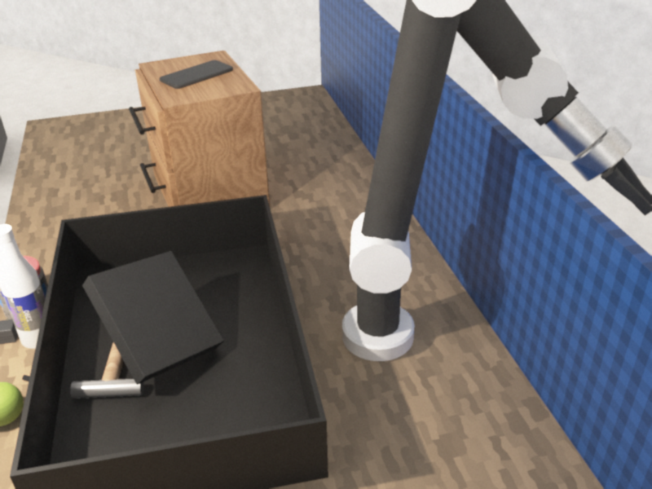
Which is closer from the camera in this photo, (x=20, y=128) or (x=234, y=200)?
(x=234, y=200)

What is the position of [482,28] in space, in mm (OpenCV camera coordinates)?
(205, -284, 908)

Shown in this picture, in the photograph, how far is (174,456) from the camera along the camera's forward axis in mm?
895

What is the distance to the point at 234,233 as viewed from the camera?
1427 millimetres

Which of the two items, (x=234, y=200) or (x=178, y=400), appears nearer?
(x=178, y=400)

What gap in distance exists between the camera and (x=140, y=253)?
1.407 meters

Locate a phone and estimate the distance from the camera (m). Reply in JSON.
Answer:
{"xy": [196, 74], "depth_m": 1.472}

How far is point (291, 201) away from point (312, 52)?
230.2 cm

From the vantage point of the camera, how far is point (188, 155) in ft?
4.669

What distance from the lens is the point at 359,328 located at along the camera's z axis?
1.186 meters

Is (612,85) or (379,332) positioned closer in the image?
(379,332)

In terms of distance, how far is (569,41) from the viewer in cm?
304.4

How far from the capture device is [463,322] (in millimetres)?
1249

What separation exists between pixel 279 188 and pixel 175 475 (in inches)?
34.06

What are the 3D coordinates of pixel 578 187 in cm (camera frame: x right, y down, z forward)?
(113.8, -25.5, 311.9)

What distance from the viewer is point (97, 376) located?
3.781ft

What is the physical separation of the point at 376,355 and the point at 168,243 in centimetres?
51.2

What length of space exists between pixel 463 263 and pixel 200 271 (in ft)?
1.696
